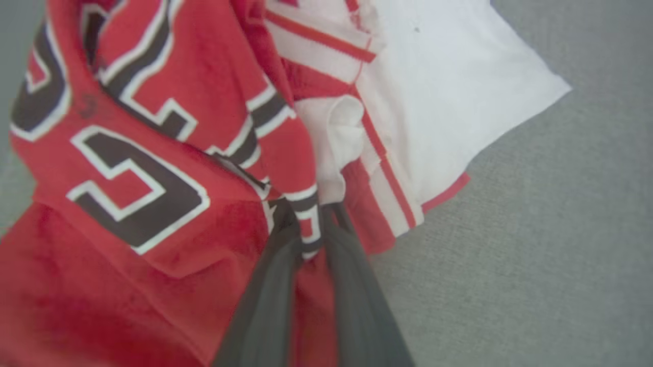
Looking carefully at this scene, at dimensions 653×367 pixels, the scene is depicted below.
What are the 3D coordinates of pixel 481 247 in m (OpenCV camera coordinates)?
(0.075, 0.035, 0.119)

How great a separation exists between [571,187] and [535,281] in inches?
2.04

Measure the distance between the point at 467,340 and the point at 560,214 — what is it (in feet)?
0.26

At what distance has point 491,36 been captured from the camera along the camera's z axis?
12.0cm

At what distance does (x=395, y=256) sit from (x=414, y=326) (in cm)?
3.6

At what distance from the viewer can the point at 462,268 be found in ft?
0.39

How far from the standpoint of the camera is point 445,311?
0.389 ft

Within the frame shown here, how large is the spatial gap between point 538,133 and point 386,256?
0.10m

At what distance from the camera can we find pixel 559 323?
123 mm

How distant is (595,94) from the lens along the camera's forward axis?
12.7cm

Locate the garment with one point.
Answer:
[153, 213]

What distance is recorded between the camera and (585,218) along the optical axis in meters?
0.12

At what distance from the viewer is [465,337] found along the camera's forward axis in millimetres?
119

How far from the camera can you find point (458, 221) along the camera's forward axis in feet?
0.39

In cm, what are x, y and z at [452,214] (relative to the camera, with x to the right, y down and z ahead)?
(6.0, 1.9, 11.8)
